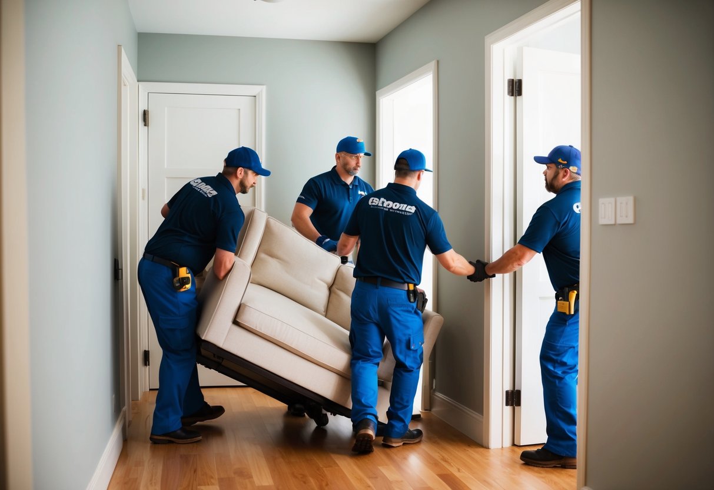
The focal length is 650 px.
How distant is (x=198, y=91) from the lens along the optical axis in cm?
511

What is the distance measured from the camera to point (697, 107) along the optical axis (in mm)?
2039

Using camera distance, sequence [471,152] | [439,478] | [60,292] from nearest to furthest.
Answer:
[60,292], [439,478], [471,152]

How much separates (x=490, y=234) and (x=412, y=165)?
0.57m

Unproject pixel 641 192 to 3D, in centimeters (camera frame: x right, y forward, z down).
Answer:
(101, 228, -18)

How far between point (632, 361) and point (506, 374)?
4.22ft

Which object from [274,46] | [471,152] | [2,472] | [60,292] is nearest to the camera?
[2,472]

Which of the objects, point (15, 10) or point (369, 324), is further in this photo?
point (369, 324)

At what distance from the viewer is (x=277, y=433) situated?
3.81 metres

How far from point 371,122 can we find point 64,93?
138 inches

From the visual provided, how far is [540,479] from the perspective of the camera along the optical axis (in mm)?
3043

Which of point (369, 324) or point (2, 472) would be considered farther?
point (369, 324)

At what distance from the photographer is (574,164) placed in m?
3.26

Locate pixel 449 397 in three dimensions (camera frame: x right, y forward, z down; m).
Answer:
(0.58, 4.07, 0.96)

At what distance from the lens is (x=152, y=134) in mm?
5047

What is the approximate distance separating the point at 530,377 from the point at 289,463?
1.40 metres

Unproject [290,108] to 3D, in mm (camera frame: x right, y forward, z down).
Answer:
(-545, 5301, -1122)

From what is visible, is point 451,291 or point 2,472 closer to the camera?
point 2,472

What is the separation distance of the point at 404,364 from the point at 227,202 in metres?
1.27

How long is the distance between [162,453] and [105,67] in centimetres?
197

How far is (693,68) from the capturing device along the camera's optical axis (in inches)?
80.9

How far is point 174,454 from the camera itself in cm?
335

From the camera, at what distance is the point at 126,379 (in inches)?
145
